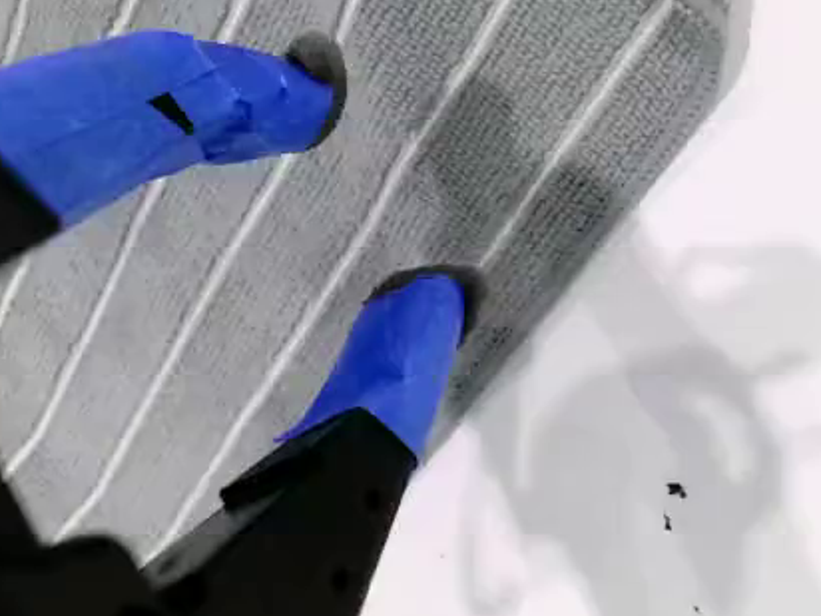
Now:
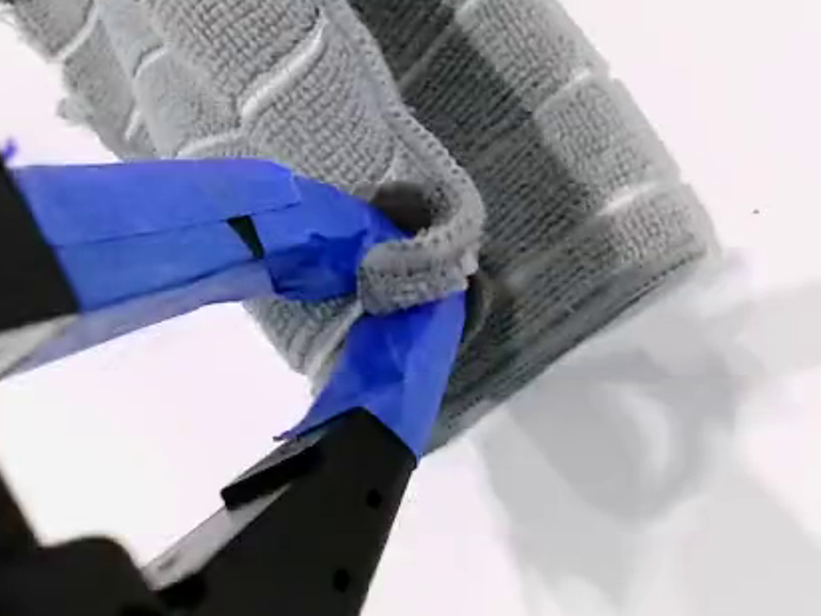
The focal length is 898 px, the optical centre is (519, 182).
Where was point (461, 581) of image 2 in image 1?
out of view
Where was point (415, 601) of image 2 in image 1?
out of view
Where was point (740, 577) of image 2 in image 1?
out of view
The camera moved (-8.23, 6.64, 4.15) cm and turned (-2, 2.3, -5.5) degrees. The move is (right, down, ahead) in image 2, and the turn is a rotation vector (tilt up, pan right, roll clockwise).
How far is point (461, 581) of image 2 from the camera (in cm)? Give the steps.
Same point in image 1: out of view, so can't triangulate
Estimated depth ≈ 23.2 cm
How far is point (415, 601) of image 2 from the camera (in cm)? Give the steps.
Same point in image 1: out of view, so can't triangulate
Estimated depth ≈ 23.8 cm
